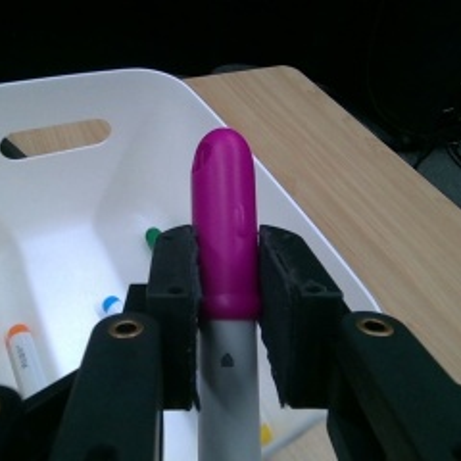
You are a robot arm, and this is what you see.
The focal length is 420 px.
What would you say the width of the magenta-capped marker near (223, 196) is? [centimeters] 1.6 centimeters
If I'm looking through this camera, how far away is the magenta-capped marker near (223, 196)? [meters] 0.103 meters
